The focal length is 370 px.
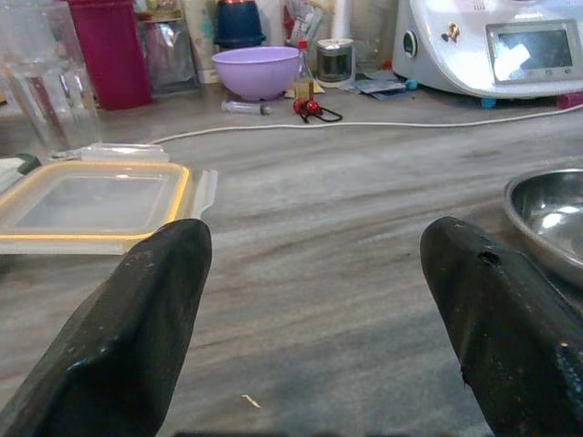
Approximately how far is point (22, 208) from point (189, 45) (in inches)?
17.61

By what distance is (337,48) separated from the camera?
569 mm

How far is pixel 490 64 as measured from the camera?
1.484ft

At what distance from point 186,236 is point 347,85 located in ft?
1.80

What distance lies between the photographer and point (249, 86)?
51.0 cm

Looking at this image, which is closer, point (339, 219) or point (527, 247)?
point (527, 247)

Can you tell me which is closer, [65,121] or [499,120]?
[65,121]

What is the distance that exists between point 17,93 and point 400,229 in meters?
0.36

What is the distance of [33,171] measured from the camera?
0.30 m

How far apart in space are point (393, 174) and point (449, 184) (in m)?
0.05

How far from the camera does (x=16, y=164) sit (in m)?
0.32

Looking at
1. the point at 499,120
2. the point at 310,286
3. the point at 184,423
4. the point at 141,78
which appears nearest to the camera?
the point at 184,423

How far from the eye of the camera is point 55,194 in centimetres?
27.7

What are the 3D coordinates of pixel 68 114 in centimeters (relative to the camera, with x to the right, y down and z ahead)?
(-22.2, -10.3, 35.9)

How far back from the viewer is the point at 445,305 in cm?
8.8

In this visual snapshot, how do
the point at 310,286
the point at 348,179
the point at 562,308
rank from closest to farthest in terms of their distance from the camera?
the point at 562,308 → the point at 310,286 → the point at 348,179

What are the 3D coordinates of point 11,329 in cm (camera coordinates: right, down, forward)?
(-14.4, 5.6, 18.7)

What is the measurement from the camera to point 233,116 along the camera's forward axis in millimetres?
482

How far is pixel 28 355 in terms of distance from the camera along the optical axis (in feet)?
0.57

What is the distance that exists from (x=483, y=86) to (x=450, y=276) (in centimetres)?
44.8

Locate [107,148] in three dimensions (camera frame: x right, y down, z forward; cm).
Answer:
(-17.2, -6.5, 33.7)

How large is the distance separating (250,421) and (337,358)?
0.149 feet

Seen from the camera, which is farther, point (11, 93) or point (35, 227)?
point (11, 93)
